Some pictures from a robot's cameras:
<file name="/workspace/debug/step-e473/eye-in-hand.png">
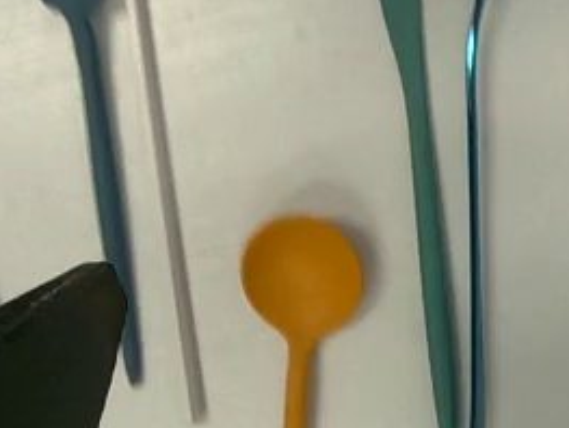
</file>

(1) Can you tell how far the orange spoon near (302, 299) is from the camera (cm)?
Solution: 28.4 centimetres.
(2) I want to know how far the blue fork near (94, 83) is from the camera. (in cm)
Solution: 29.8 centimetres.
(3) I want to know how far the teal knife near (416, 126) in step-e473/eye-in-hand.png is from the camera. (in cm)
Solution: 27.4 centimetres.
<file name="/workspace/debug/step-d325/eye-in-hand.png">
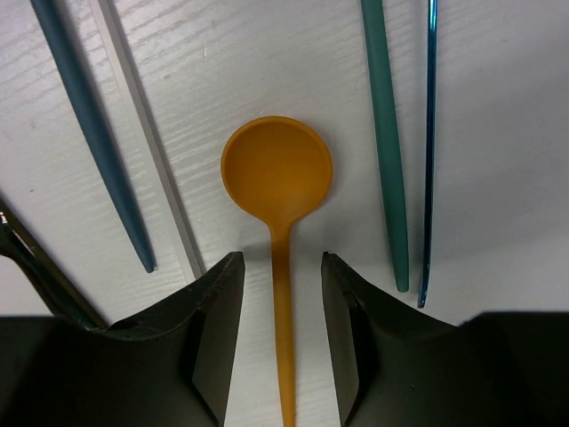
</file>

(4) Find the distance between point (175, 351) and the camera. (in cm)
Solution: 6.1 centimetres.
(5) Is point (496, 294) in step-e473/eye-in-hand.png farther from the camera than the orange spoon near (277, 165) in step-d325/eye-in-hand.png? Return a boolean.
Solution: True
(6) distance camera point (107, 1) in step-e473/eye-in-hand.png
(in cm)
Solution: 29.7 centimetres.
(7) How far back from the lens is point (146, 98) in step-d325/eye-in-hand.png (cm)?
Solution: 13.1 centimetres.
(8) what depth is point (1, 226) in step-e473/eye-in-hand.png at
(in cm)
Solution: 31.5 centimetres.
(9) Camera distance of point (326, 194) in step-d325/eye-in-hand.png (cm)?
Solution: 13.4 centimetres.
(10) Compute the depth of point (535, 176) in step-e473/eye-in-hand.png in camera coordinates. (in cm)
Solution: 26.8 centimetres.
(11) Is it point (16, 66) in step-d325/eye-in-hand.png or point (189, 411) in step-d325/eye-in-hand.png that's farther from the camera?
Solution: Point (16, 66) in step-d325/eye-in-hand.png.
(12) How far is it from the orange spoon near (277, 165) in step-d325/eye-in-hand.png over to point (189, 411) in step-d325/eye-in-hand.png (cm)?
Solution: 8.4 centimetres.
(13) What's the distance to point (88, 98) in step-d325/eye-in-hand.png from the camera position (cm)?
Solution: 13.1 centimetres.
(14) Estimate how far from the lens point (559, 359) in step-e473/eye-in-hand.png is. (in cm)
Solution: 27.2 centimetres.
